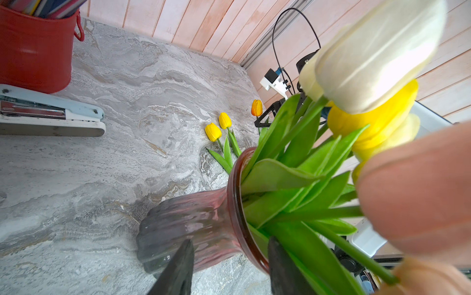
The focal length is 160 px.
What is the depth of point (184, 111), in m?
0.407
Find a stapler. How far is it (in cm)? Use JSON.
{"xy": [35, 113], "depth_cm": 19.9}
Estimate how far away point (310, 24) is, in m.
0.620
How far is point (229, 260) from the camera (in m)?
0.326
